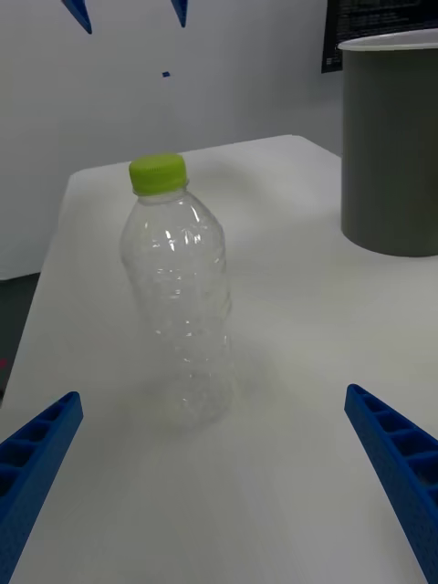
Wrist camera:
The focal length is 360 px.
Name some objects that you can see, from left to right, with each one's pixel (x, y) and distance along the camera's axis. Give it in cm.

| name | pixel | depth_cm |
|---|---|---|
| clear plastic bottle | [172, 249] | 20.2 |
| black poster | [346, 19] | 130.7 |
| gray trash bin | [390, 194] | 41.5 |

